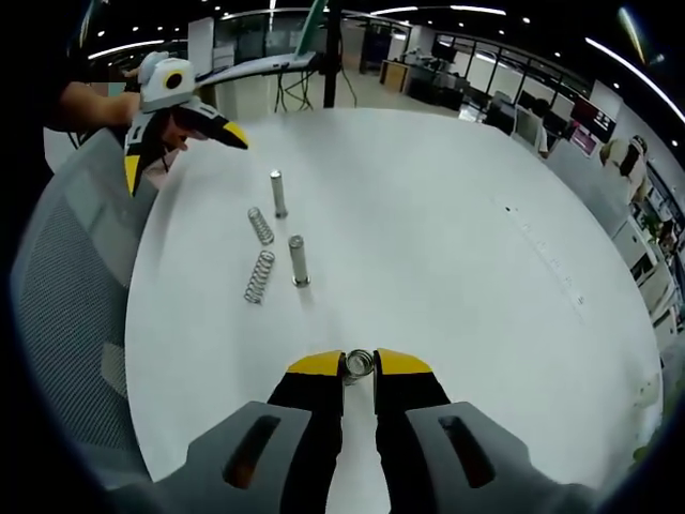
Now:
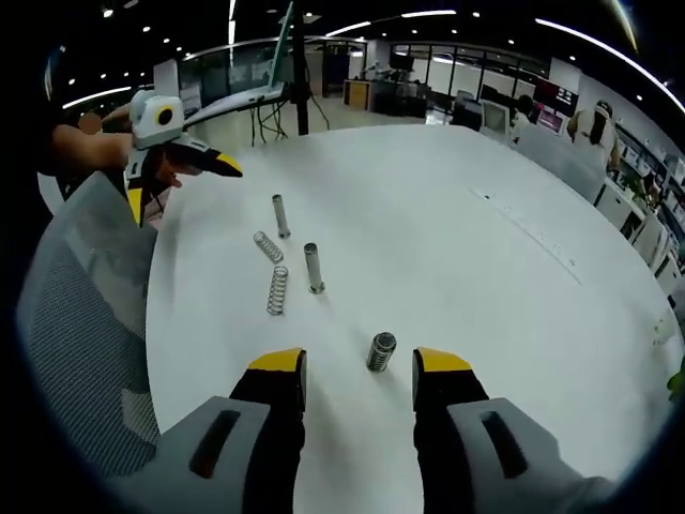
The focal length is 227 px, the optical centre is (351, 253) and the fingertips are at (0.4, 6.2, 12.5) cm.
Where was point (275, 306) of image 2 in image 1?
[254, 293]
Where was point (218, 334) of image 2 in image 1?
[193, 314]
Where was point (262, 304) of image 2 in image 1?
[241, 289]
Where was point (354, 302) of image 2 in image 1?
[339, 303]
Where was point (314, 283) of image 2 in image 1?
[298, 276]
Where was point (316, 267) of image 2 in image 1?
[301, 261]
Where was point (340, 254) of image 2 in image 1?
[336, 245]
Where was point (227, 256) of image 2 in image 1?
[218, 229]
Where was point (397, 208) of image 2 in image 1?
[409, 203]
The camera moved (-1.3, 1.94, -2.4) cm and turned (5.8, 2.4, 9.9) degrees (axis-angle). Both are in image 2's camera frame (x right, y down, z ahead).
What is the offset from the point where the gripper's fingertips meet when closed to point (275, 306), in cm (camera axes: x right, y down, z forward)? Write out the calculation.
In image 1: (254, 293)
Lens distortion: small
Corrected for the turn = (254, 293) rotated by (-5.8, -2.4, -9.9) degrees = (251, 336)
Parallax in y = 336 - 306 = 30 px
Pixels from centre = 336 - 253 = 83 px
Depth = (focal length · move down - pixels from centre · move ahead) / parallax = (227 · 1.94 - 83 · (-2.4)) / 30 = (440.38 - (-199.2)) / 30 = 639.58 / 30 = 21.3 cm
Right of the camera ≈ -7.5 cm
Down from the camera ≈ 5.2 cm
From the fingertips = (right, down, depth) - fingertips = (-7.5, 5.2, 21.3) - (0.4, 6.2, 12.5) = (-7.9, -1.0, 8.8) cm
Is that point where the fingertips would close? no
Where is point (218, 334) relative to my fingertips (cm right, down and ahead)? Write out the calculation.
In image 1: (193, 314)
Lens distortion: too large to triangulate
Estimated depth ≈ 18.4 cm
Right of the camera ≈ -12.9 cm
Down from the camera ≈ 7.9 cm
From the fingertips = (right, down, depth) - fingertips = (-12.9, 7.9, 18.4) - (0.4, 6.2, 12.5) = (-13.3, 1.7, 5.9) cm
Is that point where the fingertips would close? no
